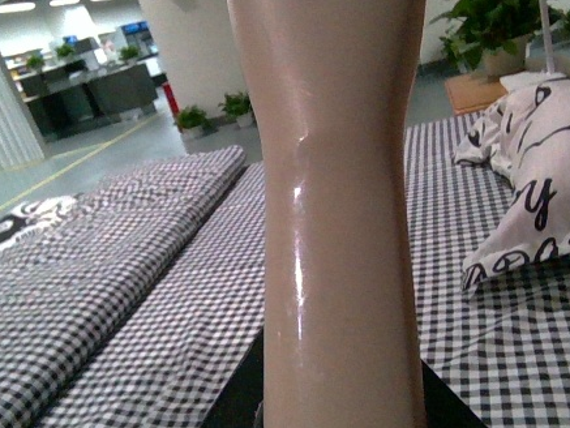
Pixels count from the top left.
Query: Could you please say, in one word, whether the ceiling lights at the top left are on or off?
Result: On
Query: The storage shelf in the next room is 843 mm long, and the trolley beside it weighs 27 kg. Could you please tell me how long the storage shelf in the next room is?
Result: The storage shelf is 843 mm long.
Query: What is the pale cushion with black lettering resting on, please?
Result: Black-and-white checked fabric
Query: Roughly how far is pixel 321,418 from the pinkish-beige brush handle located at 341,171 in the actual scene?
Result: 3.5 cm
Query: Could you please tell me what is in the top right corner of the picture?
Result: A green potted plant
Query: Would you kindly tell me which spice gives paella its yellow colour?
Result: Saffron
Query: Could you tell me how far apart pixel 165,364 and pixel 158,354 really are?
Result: 4.0 cm
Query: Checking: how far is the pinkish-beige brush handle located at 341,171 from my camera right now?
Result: 7.9 cm
